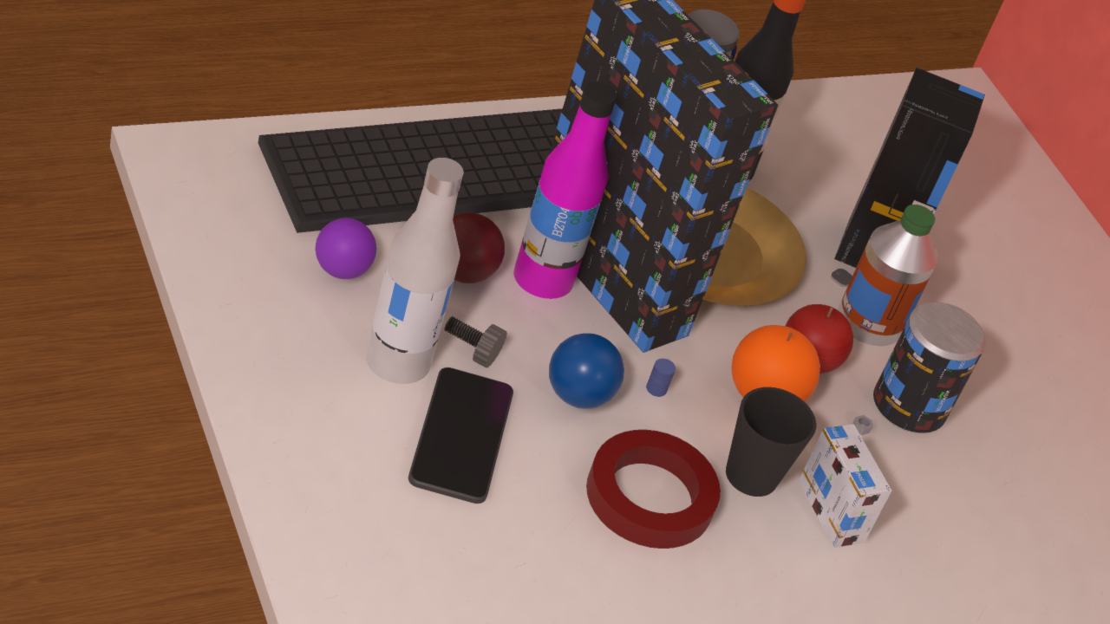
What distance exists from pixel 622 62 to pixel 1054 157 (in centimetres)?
68.4

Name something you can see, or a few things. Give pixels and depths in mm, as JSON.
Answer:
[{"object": "can", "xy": [929, 367], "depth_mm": 1851}, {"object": "bottle", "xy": [891, 277], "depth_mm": 1927}]

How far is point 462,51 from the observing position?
3570 millimetres

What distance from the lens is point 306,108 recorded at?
3.364 metres

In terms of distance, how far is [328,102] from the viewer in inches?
133.38

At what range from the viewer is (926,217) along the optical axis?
1.913 m

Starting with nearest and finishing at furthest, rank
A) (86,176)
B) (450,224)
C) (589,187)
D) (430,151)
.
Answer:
(450,224)
(589,187)
(430,151)
(86,176)

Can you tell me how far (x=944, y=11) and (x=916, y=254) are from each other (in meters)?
2.208

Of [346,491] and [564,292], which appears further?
[564,292]

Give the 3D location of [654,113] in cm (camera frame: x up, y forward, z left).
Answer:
(17.6, 179.0, -8.8)

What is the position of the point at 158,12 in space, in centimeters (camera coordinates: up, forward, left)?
(51.2, 345.5, 67.8)

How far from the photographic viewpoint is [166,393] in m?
2.857

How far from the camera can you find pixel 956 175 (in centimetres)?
221.6

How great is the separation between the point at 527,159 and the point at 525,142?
2.6 cm

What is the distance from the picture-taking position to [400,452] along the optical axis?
1752mm

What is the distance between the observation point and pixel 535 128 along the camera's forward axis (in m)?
2.081

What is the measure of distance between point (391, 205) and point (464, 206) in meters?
0.074
